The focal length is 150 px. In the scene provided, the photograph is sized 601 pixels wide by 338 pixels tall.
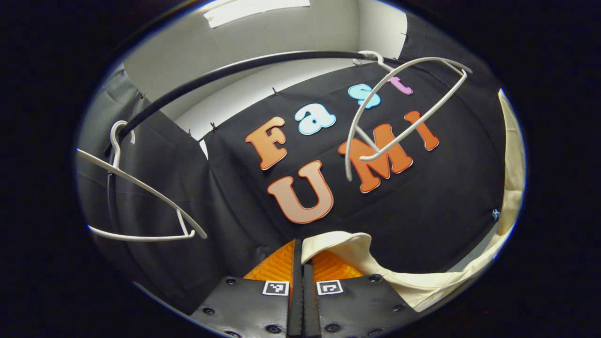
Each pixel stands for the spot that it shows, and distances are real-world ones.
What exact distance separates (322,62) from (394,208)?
2.131 meters

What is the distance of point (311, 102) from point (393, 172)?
70.7 cm

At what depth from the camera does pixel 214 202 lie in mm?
753

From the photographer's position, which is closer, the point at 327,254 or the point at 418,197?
the point at 327,254

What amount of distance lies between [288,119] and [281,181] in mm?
452

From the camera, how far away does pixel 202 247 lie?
0.443 meters

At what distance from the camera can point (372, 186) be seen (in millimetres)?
652

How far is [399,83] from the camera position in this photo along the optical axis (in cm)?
73.0

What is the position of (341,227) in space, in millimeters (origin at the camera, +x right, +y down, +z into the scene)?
(197, 313, 665)

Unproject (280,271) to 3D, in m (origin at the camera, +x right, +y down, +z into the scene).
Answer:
(-0.014, 0.079, 0.081)

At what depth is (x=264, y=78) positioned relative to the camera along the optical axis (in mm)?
1610

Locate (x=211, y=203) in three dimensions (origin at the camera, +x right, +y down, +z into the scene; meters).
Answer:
(-0.500, 0.209, 0.721)

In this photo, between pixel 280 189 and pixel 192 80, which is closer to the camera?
pixel 192 80

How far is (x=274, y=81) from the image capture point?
1.568 meters

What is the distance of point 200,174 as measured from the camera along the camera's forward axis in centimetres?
78.1

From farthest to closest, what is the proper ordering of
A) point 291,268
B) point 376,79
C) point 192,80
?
point 376,79
point 192,80
point 291,268

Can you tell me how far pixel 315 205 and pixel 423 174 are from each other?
607 mm

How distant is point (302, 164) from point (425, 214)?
2.453 ft

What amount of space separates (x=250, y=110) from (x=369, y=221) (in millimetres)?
1157

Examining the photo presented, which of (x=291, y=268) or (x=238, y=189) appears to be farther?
(x=238, y=189)

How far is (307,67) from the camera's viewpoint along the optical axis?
5.172ft

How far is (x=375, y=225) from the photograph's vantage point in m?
0.620

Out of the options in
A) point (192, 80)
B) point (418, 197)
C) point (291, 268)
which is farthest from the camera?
point (418, 197)
